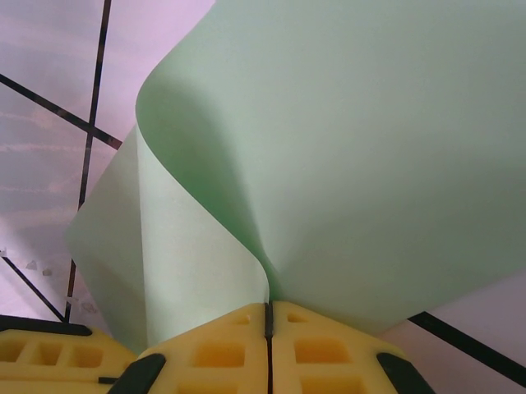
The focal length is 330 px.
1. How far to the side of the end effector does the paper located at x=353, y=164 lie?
right by 0.020 metres
